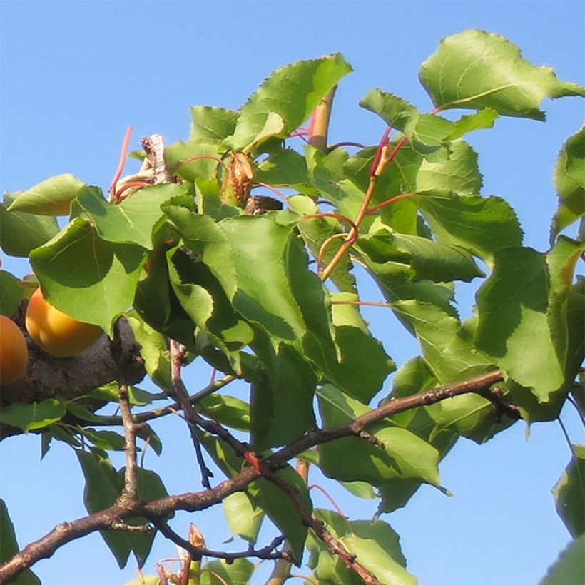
In the real scene, the brown branch @ (125, 421) and the thin twig @ (187, 409) are separated by 39 mm, point to point.
The true length of the reddish stem @ (121, 162), not its pixel size, is 40 mm.
Measured in 3D, the distance from the reddish stem @ (121, 162) to the green leaf @ (519, 320) is 227 mm.
The real width of the reddish stem @ (121, 162) is roughly 3 mm.
At full length, the brown branch @ (125, 421) measures close to 92 mm.
